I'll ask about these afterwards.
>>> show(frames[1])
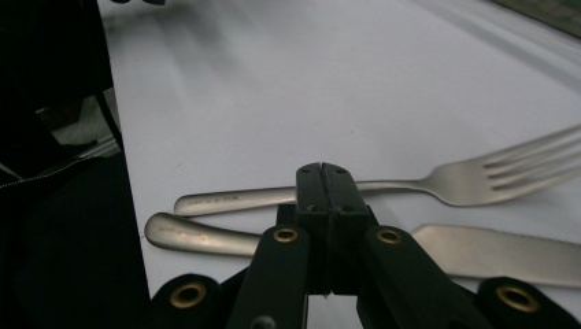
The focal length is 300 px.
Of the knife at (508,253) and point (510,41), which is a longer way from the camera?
Point (510,41)

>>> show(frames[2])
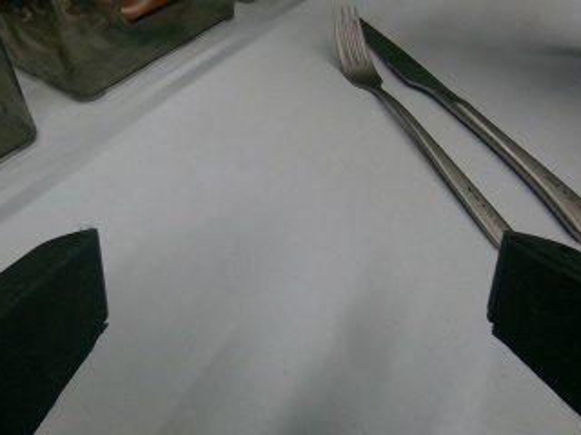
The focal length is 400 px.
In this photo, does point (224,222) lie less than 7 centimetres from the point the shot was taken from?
No

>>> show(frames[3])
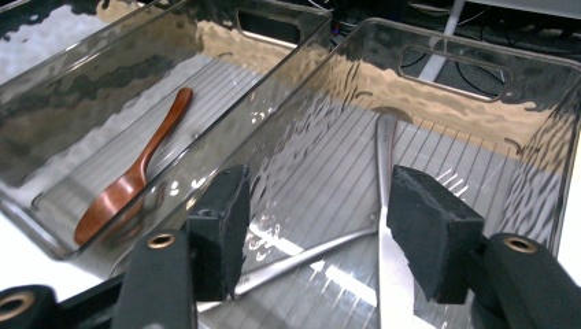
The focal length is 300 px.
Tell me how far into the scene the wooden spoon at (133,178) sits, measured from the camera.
23.4 centimetres

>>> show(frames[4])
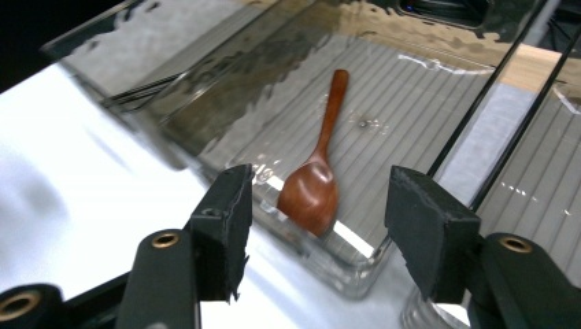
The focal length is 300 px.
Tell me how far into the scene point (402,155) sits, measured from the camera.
23.6 centimetres

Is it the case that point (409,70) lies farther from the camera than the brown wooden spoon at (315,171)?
Yes

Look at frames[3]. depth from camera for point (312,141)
25.6 centimetres

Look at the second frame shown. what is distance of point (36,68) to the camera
21.0 centimetres

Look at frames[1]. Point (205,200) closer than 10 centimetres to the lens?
No

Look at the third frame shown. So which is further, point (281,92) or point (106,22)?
Point (106,22)

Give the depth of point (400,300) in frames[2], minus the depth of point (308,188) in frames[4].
-4.7 centimetres

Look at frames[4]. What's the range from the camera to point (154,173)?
26.8 centimetres

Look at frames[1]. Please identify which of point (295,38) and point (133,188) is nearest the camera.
Point (133,188)

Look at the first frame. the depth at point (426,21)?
20.7 centimetres

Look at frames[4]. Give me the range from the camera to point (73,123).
33.0 centimetres

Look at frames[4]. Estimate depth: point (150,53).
34.2 centimetres

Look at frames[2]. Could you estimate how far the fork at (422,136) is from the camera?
22.8 centimetres

